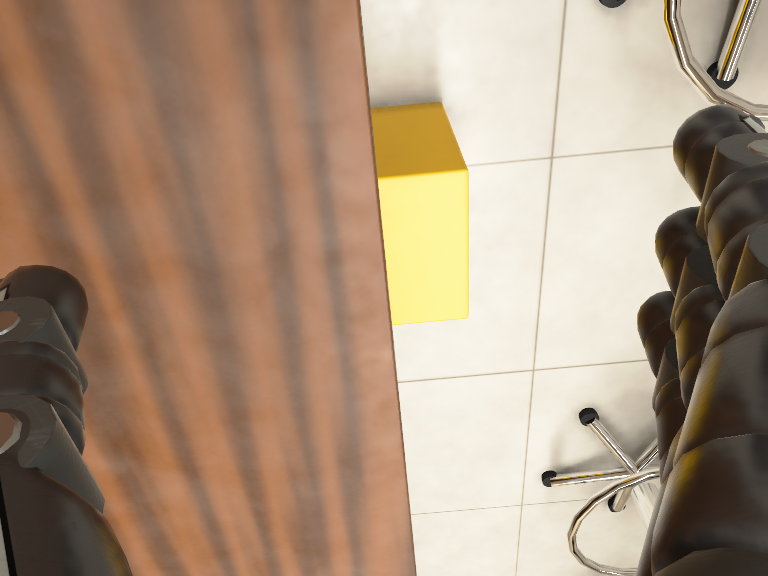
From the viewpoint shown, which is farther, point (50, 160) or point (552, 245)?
point (552, 245)

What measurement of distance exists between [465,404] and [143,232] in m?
1.25

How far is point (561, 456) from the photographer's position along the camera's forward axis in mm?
1612

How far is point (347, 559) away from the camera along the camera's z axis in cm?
52.3

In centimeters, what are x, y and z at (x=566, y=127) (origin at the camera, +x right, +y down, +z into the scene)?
(33.5, -29.5, 106.7)

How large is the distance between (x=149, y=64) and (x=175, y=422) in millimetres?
247

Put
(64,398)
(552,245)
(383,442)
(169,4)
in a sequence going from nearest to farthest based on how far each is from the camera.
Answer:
(64,398)
(169,4)
(383,442)
(552,245)

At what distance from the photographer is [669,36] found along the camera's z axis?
2.520 ft

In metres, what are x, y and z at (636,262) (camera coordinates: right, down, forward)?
(0.541, -0.055, 1.246)

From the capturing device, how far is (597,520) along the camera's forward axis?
1797 mm

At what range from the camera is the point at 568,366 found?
1.42 meters

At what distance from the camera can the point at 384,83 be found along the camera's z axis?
1.01 metres

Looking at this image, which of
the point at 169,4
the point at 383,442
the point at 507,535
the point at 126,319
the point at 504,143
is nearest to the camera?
the point at 169,4

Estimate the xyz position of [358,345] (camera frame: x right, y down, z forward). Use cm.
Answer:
(-1.7, 3.7, 37.8)

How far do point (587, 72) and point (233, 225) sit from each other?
0.88 meters

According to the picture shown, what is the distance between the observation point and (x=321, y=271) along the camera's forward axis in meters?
0.34

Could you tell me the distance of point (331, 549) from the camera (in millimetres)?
513

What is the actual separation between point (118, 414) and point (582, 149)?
0.95m

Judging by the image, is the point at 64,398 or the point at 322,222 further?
the point at 322,222

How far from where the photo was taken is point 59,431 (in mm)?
89

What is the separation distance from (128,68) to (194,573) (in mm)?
444

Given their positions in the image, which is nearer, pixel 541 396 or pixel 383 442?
pixel 383 442

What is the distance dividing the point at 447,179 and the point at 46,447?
29.12 inches
